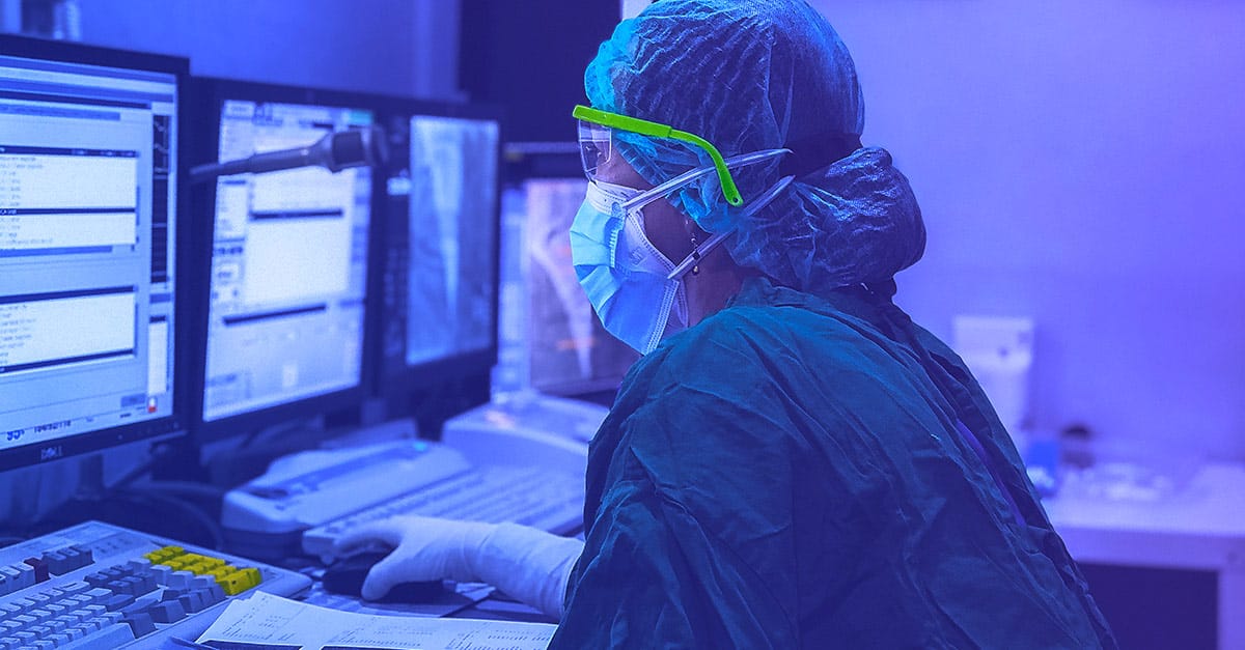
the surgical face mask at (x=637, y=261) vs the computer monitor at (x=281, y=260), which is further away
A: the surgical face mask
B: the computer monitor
B
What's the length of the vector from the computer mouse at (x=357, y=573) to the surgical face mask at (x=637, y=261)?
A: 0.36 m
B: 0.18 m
A
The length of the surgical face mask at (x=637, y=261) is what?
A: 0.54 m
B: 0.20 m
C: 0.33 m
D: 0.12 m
B
